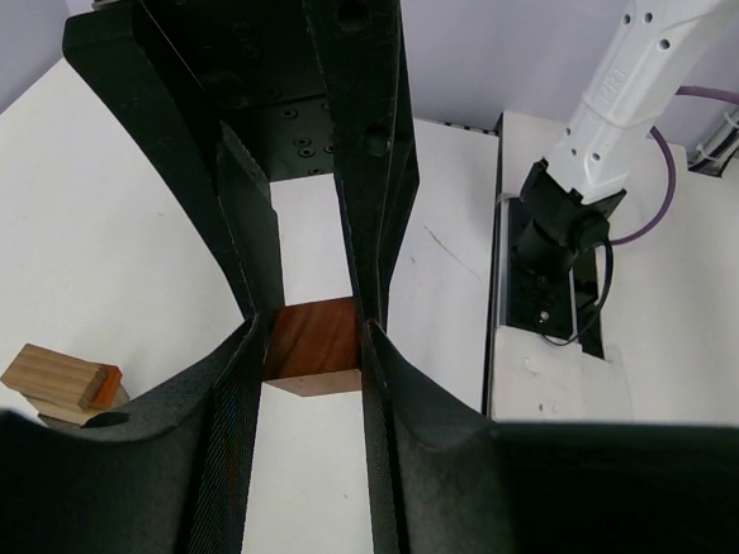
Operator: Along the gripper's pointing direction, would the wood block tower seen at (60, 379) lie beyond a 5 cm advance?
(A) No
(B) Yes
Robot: (B) Yes
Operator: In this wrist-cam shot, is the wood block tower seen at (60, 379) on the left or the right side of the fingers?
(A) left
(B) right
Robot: (A) left
